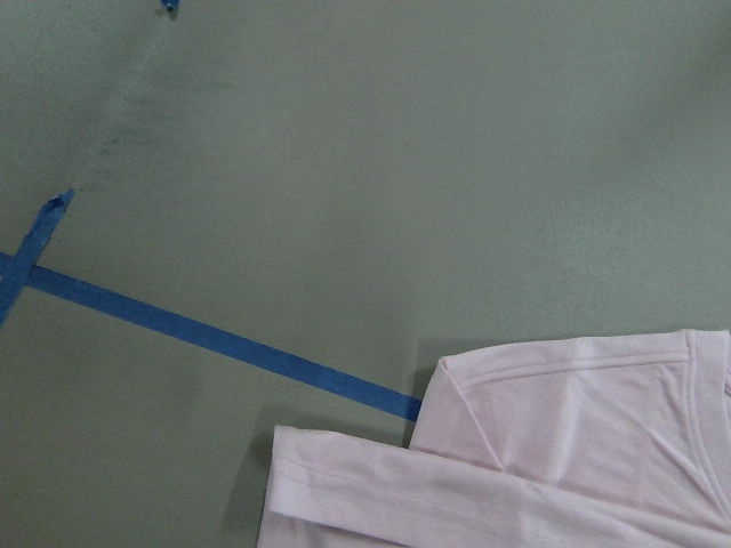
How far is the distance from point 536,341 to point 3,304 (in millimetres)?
240

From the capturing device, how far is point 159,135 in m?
0.26

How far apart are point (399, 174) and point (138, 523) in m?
0.19

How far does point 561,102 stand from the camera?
11.48 inches

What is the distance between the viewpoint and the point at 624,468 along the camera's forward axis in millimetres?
243

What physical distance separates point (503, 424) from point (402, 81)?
0.18 meters

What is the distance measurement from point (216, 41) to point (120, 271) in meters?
0.13

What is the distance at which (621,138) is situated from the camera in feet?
0.95

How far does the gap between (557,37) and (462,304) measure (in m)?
0.17

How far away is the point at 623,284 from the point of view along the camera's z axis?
0.27 meters

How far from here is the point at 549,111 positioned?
11.38 inches

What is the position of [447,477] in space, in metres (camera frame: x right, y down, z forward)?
(0.035, 0.087, 0.230)

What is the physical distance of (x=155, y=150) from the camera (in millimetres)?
255

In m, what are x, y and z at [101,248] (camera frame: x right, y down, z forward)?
(-0.120, -0.013, 0.240)

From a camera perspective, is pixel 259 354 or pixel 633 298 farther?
pixel 633 298

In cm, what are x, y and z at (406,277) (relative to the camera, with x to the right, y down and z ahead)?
(1.9, 0.0, 25.5)

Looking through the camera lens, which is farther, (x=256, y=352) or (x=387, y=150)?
(x=387, y=150)

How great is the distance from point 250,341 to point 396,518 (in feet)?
0.32

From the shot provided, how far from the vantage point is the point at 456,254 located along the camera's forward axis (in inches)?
10.28

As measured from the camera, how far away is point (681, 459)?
0.25 meters
